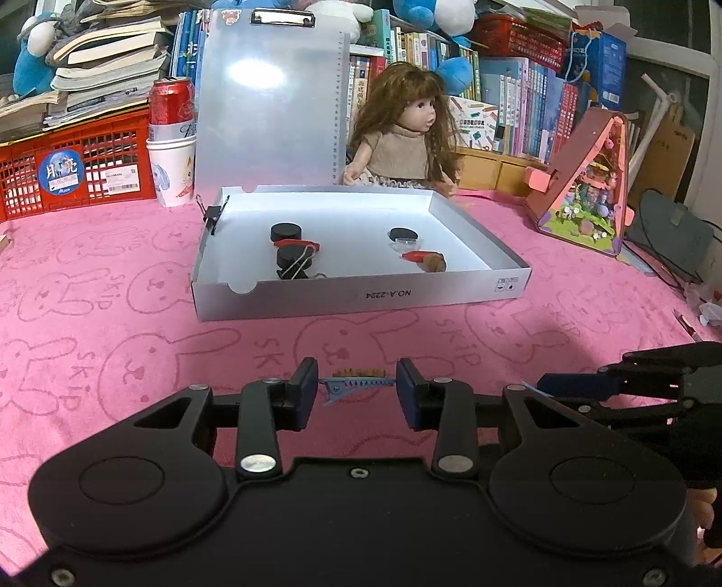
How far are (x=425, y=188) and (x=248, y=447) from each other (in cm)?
49.9

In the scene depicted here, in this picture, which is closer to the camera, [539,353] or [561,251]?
[539,353]

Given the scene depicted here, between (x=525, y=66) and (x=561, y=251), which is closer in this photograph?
(x=561, y=251)

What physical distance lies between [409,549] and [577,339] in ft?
1.01

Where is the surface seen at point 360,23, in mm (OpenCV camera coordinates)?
(2, -487, 492)

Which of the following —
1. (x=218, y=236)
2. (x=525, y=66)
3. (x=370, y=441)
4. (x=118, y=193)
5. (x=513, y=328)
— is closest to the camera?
(x=370, y=441)

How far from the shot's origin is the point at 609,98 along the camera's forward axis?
1.873 feet

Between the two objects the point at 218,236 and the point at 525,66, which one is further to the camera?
the point at 525,66

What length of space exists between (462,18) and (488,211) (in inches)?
16.28

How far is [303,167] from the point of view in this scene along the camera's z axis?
0.47m

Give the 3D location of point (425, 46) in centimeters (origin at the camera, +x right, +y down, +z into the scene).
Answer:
(12.7, -45.4, 51.8)

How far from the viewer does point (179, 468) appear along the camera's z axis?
52 mm

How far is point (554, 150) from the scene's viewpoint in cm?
67.9

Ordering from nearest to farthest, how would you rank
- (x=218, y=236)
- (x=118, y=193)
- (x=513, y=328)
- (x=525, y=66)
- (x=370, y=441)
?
(x=370, y=441) < (x=513, y=328) < (x=218, y=236) < (x=118, y=193) < (x=525, y=66)

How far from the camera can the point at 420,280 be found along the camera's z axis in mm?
265

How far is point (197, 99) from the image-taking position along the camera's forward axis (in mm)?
398

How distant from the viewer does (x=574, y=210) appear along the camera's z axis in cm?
47.2

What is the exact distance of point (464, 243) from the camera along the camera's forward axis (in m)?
0.41

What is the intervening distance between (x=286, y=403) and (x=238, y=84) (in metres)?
0.48

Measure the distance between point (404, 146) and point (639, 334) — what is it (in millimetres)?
419

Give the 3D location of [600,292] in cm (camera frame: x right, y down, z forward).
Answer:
(31.6, 1.1, 35.9)

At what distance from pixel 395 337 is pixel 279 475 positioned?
0.639 feet

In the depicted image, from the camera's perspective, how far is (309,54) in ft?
1.38
